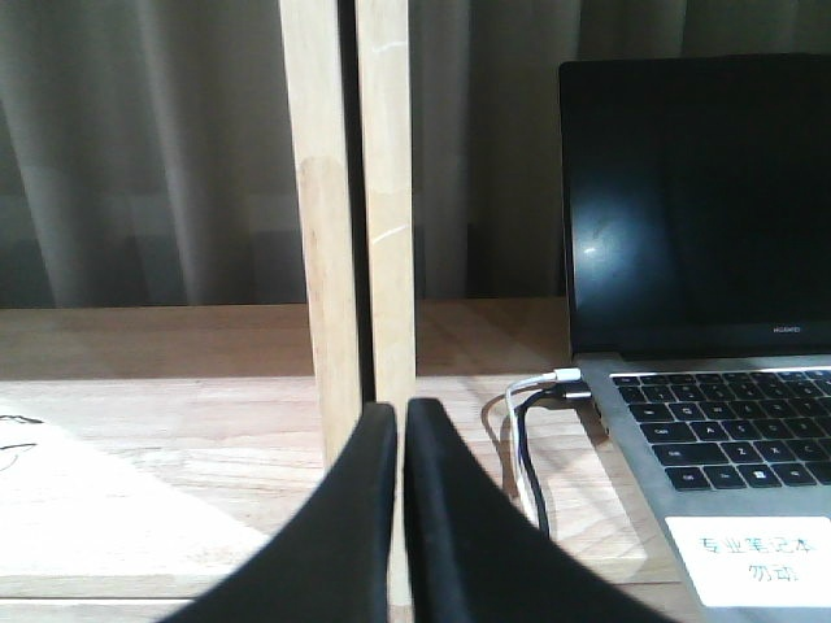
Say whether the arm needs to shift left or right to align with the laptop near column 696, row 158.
For alignment with the laptop near column 696, row 158, the direction of travel is right.

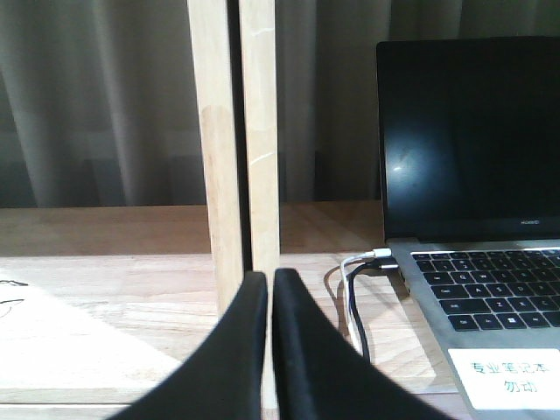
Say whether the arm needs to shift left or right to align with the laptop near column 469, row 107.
For alignment with the laptop near column 469, row 107, the direction of travel is right.

